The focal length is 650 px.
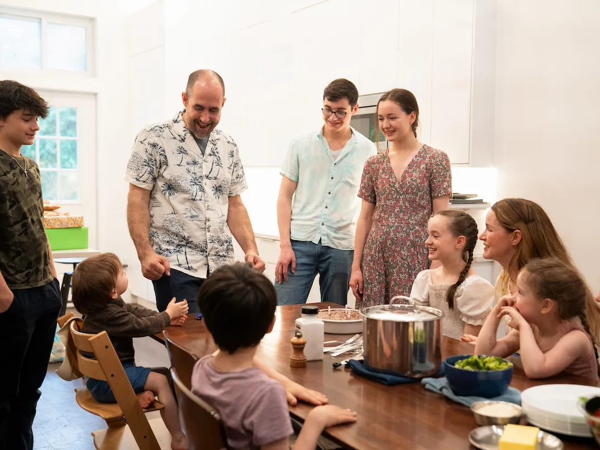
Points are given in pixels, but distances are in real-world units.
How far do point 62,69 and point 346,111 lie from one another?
4.87m

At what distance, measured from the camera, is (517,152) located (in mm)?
3842

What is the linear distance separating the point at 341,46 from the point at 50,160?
3.83 m

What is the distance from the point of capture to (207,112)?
8.67 ft

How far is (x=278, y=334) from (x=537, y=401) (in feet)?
3.31

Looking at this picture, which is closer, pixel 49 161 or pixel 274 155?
pixel 274 155

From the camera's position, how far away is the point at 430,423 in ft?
4.51

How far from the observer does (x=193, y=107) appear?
2627mm

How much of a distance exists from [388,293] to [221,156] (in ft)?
3.18

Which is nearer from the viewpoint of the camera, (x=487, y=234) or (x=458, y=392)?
(x=458, y=392)

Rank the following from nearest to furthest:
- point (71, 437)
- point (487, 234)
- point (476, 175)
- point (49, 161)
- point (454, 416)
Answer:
point (454, 416), point (487, 234), point (71, 437), point (476, 175), point (49, 161)

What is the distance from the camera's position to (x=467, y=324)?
2.29 metres

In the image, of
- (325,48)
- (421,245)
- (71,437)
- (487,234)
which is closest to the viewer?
(487,234)

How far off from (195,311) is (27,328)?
64 centimetres

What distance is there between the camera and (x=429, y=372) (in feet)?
5.51

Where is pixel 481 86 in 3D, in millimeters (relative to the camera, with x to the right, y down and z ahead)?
(1067, -814, 3823)

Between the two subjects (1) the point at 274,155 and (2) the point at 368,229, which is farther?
(1) the point at 274,155

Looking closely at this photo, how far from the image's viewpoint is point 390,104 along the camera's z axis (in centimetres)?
282

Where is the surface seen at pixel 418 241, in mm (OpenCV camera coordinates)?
(516, 72, 2845)

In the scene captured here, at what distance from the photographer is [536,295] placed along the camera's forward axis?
1767 mm

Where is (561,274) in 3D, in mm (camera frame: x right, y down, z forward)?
(703, 134, 1747)

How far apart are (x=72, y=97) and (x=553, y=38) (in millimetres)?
5164

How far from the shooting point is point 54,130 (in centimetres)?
697
